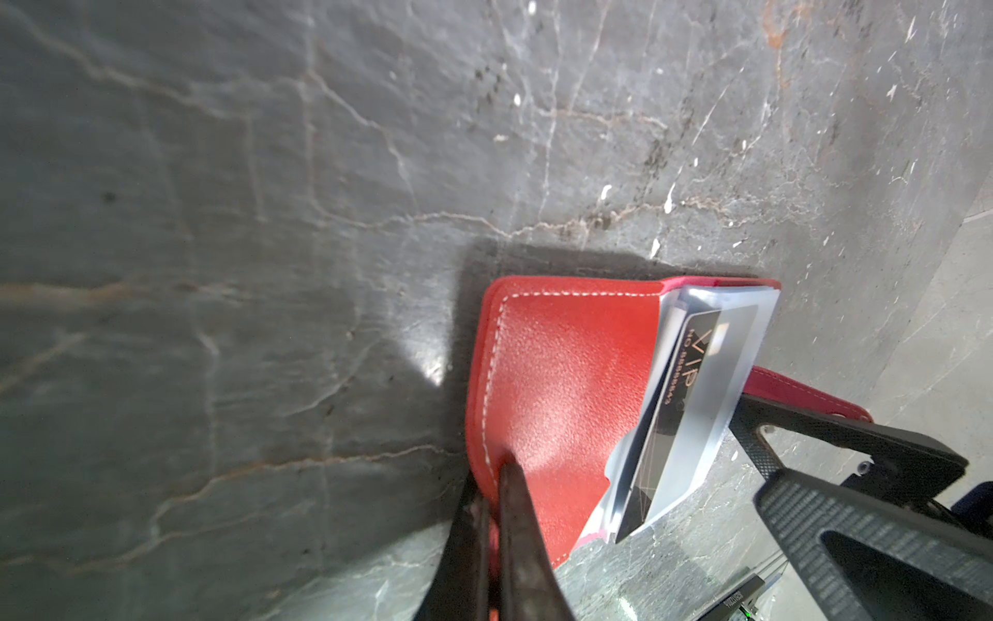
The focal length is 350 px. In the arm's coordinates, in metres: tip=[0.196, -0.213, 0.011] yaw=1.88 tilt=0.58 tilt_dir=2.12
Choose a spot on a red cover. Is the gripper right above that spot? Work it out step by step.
Red cover: at (567, 333)
Where the gripper would land: (483, 481)
Offset right in the image ≈ 0.018 m
Offset up in the image ≈ 0.043 m
Image right, in the arm's axes = (cos(yaw), sin(yaw)) = (cos(1.88), sin(1.88)) = (-0.304, 0.953)
Image up, in the arm's axes = (-sin(yaw), cos(yaw)) = (-0.953, -0.304)
Move = offset right × image right + offset up × image up = 0.018 × (-0.304, 0.953) + 0.043 × (-0.953, -0.304) = (-0.046, 0.004) m
Goal = tip + move = (0.196, -0.213) + (-0.046, 0.004) = (0.150, -0.209) m
Distance to move = √((-0.046)² + 0.004²) = 0.046 m
Lined up (within 0.02 m)? 0.046 ≥ 0.02, so no
